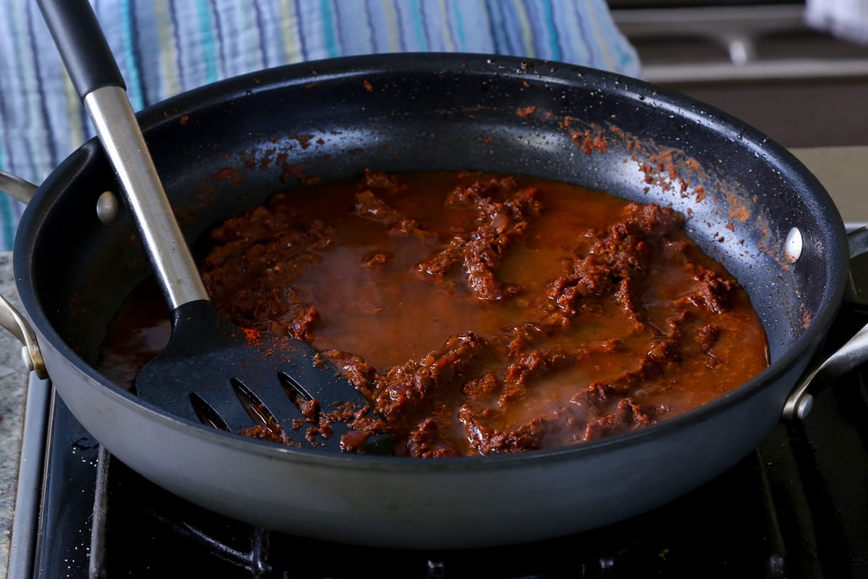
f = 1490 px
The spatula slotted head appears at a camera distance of 55 centimetres.
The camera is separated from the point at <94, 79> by 61 centimetres.
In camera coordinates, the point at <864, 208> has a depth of 78 centimetres.
